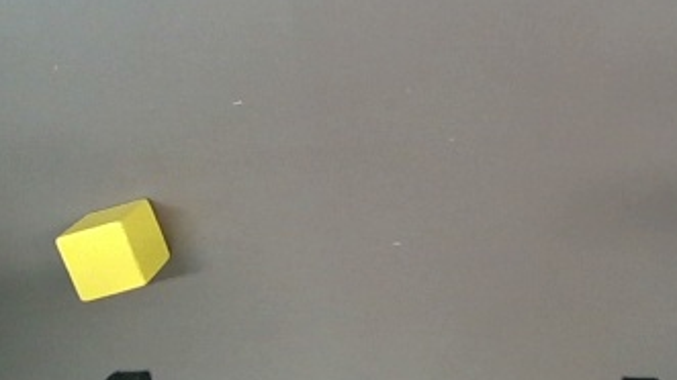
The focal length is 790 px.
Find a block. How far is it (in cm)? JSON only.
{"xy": [111, 250], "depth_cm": 52.5}
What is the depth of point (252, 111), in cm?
55.7
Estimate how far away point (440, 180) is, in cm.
56.4
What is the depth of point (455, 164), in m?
0.561
